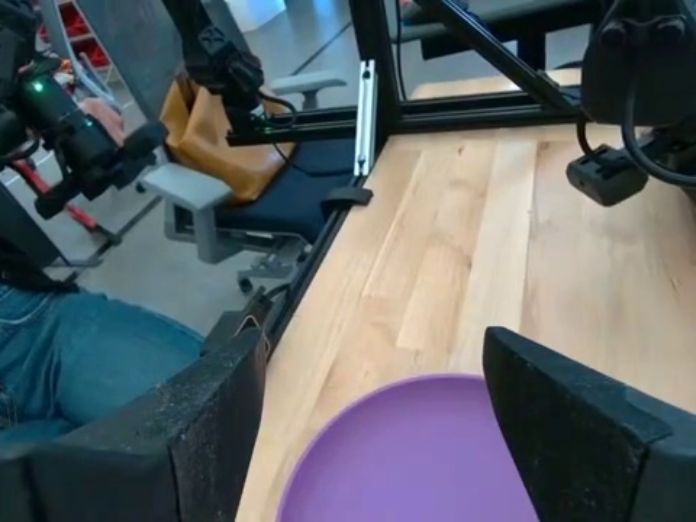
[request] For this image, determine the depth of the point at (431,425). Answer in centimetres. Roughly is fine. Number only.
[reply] 31
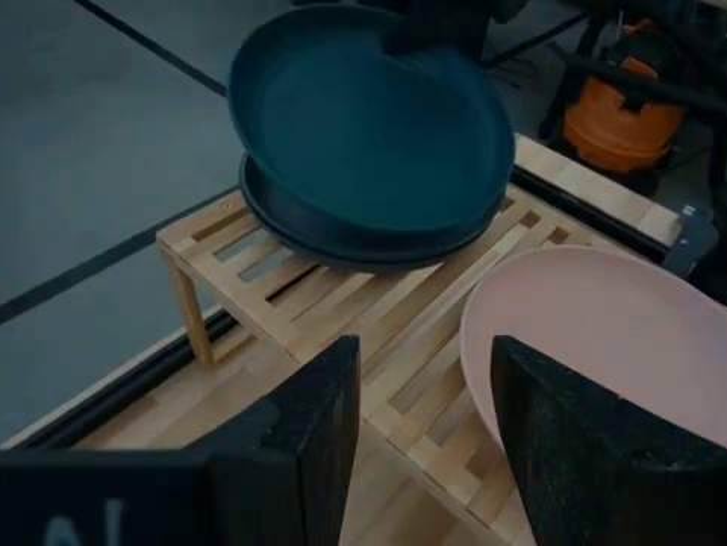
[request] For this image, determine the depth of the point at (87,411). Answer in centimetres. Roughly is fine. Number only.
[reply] 43
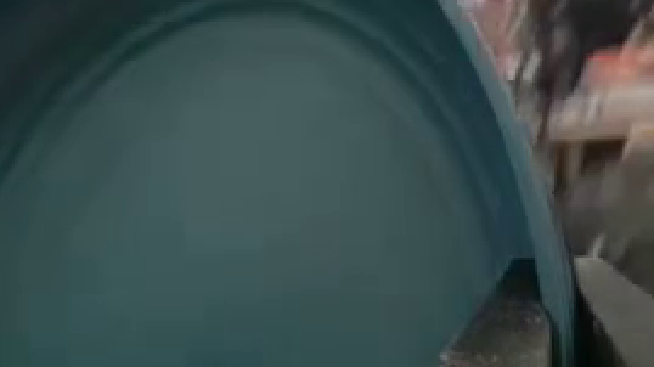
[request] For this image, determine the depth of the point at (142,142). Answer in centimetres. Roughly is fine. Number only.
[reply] 19
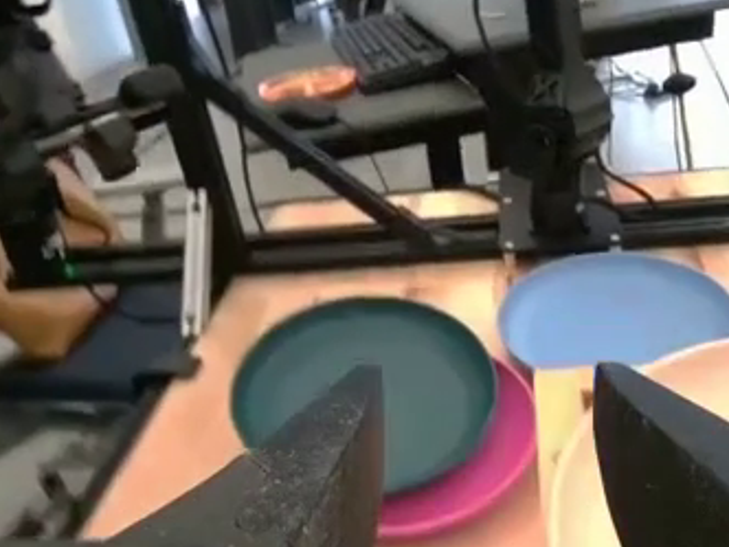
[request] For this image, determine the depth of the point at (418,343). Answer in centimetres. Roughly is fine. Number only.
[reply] 58
